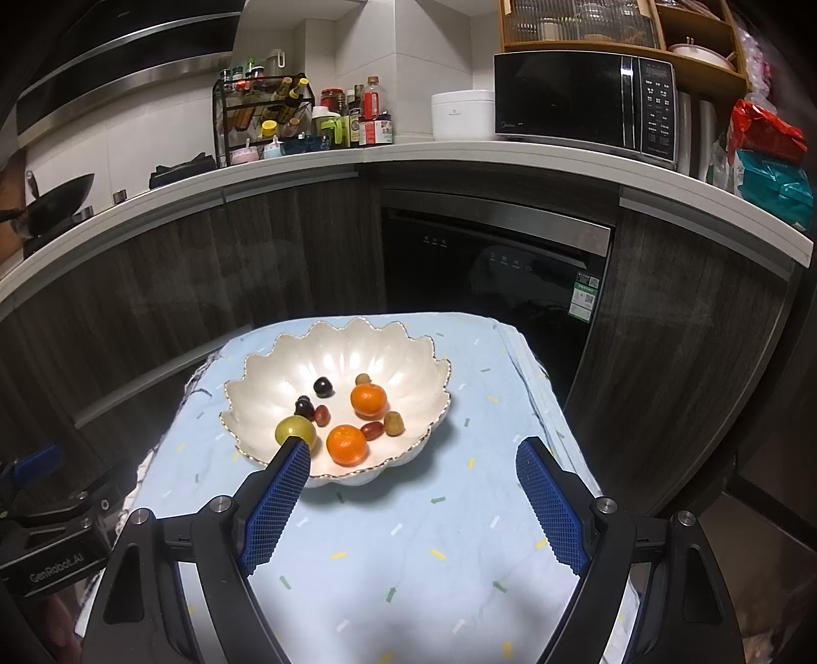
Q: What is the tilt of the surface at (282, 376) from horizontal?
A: approximately 47 deg
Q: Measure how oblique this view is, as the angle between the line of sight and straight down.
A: approximately 59 deg
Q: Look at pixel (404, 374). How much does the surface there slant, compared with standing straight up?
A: approximately 45 deg
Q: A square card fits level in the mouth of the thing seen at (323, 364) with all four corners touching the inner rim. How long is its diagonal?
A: approximately 10.6 inches
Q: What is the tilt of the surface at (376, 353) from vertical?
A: approximately 45 deg
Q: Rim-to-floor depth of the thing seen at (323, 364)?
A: approximately 2.3 inches
